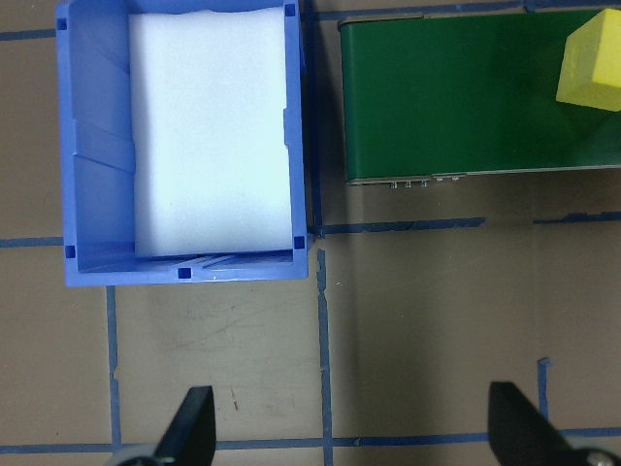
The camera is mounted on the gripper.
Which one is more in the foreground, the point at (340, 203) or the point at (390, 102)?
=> The point at (390, 102).
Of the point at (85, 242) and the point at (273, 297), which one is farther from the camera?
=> The point at (273, 297).
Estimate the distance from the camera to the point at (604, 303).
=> Roughly 19.4 inches.
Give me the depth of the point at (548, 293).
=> Roughly 19.5 inches.
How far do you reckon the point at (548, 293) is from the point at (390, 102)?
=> Roughly 10.8 inches.
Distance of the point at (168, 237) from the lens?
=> Roughly 19.2 inches.
